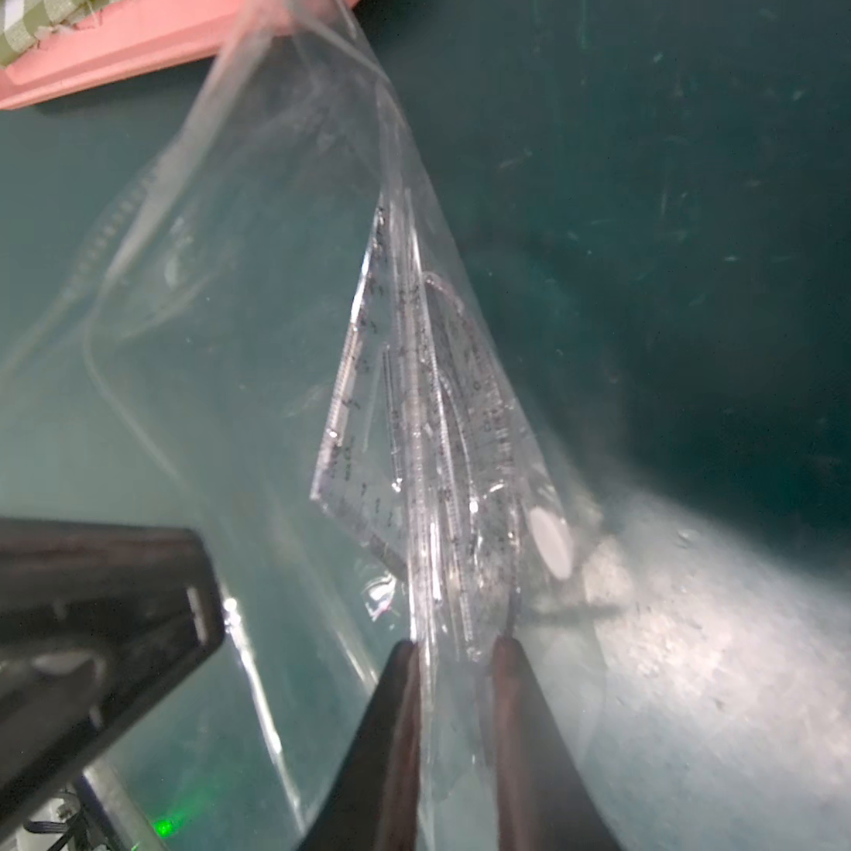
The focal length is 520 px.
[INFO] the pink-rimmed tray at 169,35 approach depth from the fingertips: 16.2 cm
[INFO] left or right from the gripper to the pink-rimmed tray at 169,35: left
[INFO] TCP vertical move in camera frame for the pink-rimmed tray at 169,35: up
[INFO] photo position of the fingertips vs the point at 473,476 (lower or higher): lower
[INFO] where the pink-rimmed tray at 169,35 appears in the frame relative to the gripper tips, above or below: above
